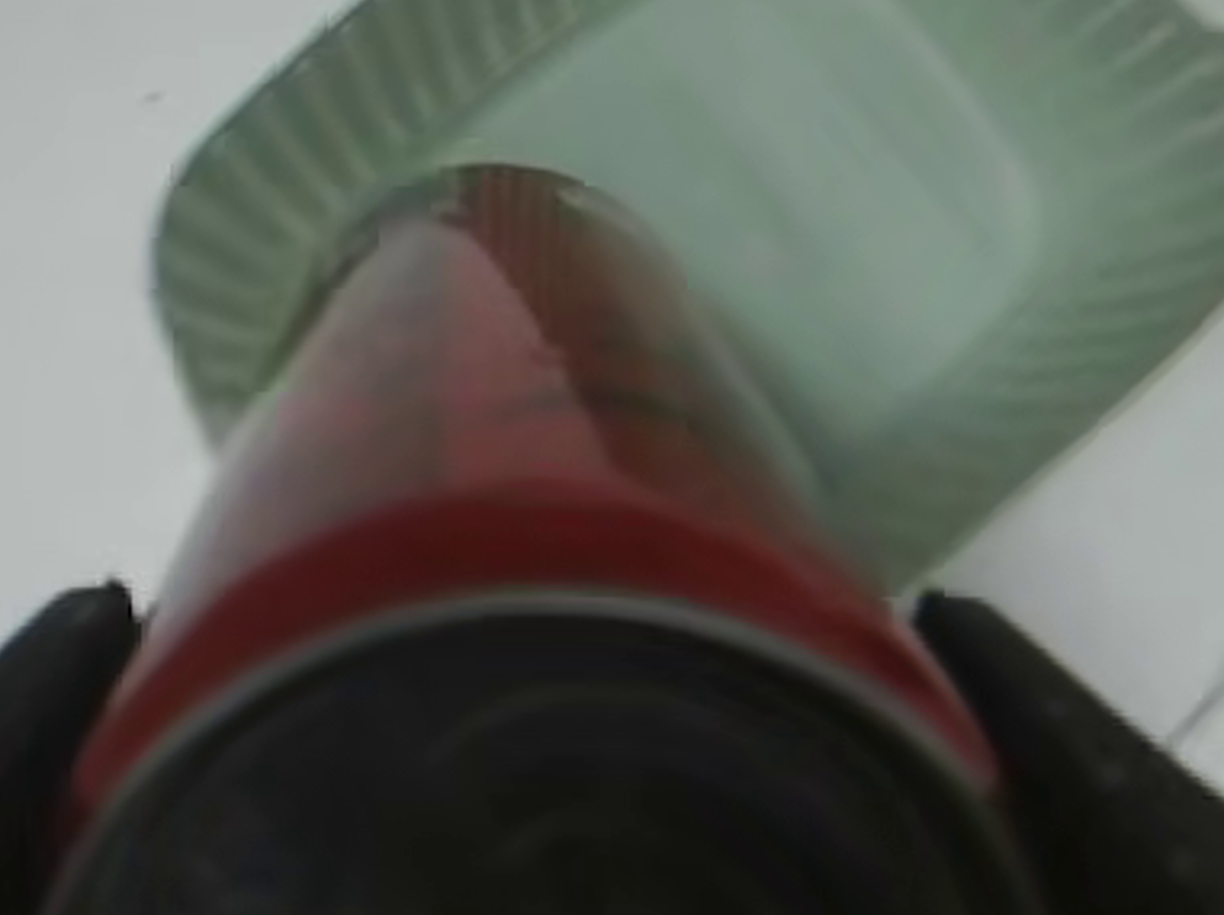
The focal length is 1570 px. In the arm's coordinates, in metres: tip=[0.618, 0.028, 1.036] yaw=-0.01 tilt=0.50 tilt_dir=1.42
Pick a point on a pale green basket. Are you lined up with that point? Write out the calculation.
Pale green basket: at (1126, 20)
Spot straight below the gripper: (521, 723)
Error right in the picture ≈ 0.162 m
Error up in the picture ≈ 0.132 m
Picture right, in the arm's axes = (cos(yaw), sin(yaw)) = (cos(-0.01), sin(-0.01)) = (1.000, -0.010)
Picture up, in the arm's axes = (-sin(yaw), cos(yaw)) = (0.010, 1.000)
Move = error right × picture right + error up × picture up = 0.162 × (1.000, -0.010) + 0.132 × (0.010, 1.000) = (0.163, 0.130) m
Goal = tip + move = (0.618, 0.028) + (0.163, 0.130) = (0.781, 0.158) m
Length of the move = √(0.163² + 0.130²) = 0.208 m
Lined up (within 0.02 m)? 0.208 ≥ 0.02, so no
